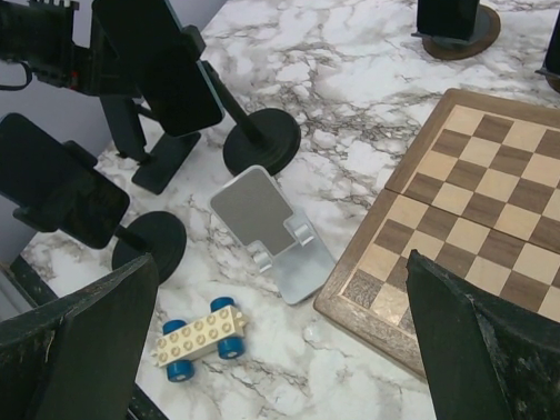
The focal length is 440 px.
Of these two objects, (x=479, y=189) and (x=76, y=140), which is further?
(x=76, y=140)

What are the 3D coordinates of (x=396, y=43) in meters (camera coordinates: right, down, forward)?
(0.158, -0.225, 0.582)

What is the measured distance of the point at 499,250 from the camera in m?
0.371

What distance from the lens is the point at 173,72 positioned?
0.420m

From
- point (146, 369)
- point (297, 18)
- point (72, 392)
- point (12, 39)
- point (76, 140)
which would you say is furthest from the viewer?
point (76, 140)

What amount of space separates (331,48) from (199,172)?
264 millimetres

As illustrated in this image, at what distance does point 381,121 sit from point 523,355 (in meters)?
0.484

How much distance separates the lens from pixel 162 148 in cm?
67.6

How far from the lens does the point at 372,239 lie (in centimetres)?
43.0

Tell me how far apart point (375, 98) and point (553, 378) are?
0.524 m

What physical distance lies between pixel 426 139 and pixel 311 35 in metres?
0.304

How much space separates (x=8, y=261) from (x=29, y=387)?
79.4cm

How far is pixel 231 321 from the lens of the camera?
45.2 cm

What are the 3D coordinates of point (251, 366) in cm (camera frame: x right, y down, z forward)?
(-2.9, 16.0, 45.0)

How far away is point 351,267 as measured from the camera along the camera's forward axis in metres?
0.427

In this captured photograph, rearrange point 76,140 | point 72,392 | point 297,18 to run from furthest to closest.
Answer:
point 76,140 > point 297,18 > point 72,392

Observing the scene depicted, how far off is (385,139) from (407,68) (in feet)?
0.370

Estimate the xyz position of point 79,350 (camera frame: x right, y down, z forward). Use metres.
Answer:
(-0.045, 0.032, 0.100)

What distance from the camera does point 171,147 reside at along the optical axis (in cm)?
66.6

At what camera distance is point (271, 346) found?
45.0 cm

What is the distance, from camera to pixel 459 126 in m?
0.449

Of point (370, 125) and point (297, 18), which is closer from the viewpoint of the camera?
point (370, 125)

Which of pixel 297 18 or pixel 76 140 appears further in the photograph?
pixel 76 140
